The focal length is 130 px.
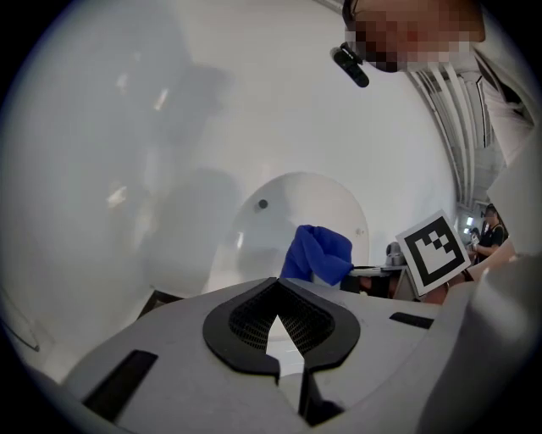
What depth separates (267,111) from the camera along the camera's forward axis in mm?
442

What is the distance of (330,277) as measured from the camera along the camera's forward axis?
0.137 metres

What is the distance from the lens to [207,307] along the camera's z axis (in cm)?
6.0

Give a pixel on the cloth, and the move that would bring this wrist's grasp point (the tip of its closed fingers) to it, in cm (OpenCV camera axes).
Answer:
(318, 253), offset (4.9, -0.4, 4.9)

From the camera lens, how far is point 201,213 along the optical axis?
1.605ft

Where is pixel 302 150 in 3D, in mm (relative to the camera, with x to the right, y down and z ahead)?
(124, -289, 518)

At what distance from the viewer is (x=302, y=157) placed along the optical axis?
1.725ft

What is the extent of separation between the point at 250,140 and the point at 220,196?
0.256 m

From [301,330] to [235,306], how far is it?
0.170 feet

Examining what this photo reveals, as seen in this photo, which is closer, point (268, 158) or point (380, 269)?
point (380, 269)

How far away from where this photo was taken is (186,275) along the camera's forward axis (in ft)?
1.747

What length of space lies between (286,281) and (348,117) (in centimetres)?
80.9

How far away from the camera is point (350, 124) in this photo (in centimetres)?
53.0

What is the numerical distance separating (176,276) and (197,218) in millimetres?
350

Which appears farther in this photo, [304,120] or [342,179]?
[342,179]

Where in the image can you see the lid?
(292, 213)

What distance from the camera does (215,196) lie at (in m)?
0.487

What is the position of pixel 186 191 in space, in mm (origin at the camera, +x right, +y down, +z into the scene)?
(-355, -99, 455)

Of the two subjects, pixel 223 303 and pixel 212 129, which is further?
pixel 212 129
